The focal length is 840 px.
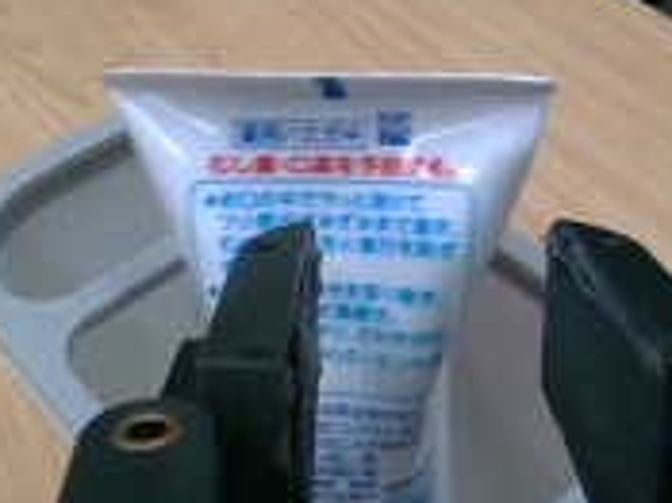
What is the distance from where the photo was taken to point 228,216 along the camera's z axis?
0.393 ft

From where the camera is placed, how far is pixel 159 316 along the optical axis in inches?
5.83

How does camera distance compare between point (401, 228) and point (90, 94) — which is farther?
point (90, 94)

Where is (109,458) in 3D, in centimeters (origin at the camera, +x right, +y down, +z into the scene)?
(-1.7, 1.6, 6.5)

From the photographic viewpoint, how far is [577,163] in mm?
325

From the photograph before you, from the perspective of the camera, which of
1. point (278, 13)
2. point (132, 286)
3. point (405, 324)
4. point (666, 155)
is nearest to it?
point (405, 324)

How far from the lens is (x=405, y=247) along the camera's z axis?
0.12 meters

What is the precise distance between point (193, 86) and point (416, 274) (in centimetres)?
4.1

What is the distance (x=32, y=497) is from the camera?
0.24 meters

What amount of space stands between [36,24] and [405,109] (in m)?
0.32

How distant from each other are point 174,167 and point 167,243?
1.14 inches

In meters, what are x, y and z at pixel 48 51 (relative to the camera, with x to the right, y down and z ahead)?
(-0.129, -0.090, 0.377)

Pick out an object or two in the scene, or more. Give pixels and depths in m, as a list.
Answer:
- light grey two-compartment plastic holder [28,239]: 0.158 m

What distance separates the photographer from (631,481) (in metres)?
0.08

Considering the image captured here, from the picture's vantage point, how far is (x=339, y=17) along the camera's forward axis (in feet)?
1.29

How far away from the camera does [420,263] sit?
0.12 meters

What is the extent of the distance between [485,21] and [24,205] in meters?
0.28
